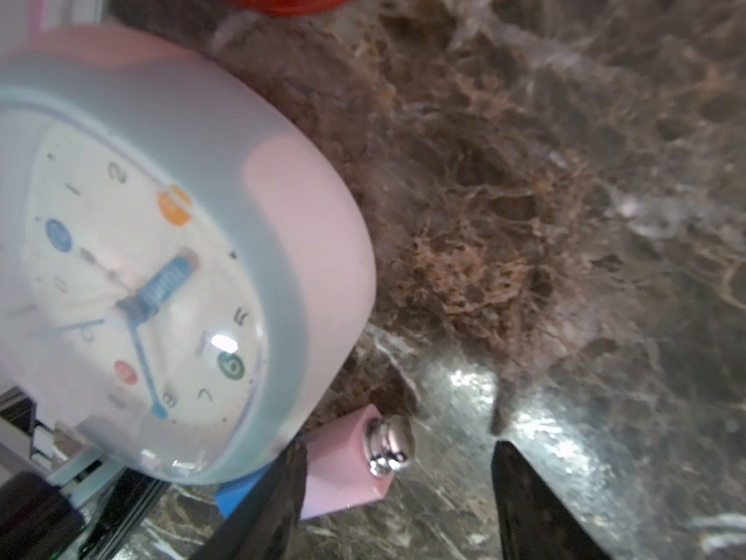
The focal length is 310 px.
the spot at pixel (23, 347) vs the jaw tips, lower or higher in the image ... higher
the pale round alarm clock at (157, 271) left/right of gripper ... left
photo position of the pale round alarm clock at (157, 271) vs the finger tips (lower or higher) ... higher
